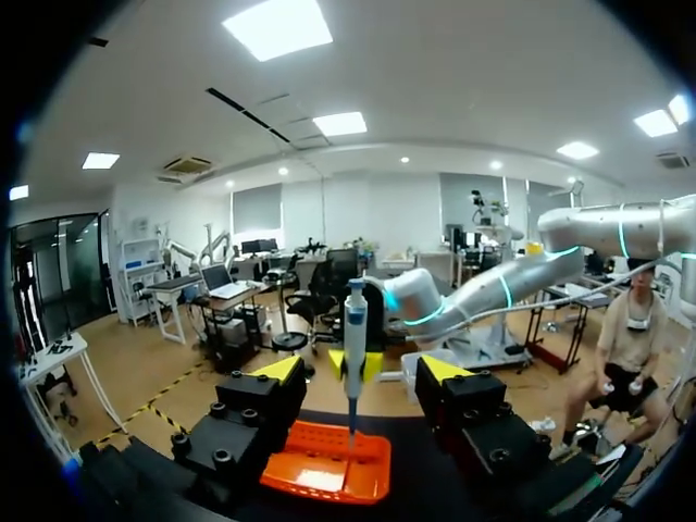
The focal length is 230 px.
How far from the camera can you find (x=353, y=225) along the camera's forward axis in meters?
4.934

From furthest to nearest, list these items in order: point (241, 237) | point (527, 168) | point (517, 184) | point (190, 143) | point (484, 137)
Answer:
point (241, 237) → point (517, 184) → point (527, 168) → point (484, 137) → point (190, 143)

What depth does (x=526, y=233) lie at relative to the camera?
4467 millimetres

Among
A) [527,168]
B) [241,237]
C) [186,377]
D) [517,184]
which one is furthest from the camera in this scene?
[241,237]

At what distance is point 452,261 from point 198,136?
498.0 centimetres

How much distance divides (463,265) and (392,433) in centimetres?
427.9

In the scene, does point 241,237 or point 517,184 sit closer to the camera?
point 517,184

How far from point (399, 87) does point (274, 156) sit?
97.21 inches

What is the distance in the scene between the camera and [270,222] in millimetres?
5288

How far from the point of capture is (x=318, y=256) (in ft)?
13.590

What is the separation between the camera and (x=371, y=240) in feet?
16.245

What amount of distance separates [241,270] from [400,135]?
432.3 cm

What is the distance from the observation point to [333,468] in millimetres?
350

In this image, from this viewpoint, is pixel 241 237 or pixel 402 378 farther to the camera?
pixel 241 237

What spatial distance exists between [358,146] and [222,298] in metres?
2.831

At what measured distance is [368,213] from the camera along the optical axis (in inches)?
192.12

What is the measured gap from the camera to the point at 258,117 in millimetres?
2017

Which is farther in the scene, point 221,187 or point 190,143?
point 221,187

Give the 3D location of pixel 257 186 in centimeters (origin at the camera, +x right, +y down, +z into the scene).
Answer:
(-252.4, -212.5, 505.5)

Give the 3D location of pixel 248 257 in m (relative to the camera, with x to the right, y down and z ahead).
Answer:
(-2.728, -0.369, 5.242)

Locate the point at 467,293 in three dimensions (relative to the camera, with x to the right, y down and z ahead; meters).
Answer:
(0.236, 0.046, 0.466)

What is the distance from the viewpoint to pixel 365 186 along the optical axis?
186.94 inches

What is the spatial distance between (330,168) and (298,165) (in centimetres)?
68.6
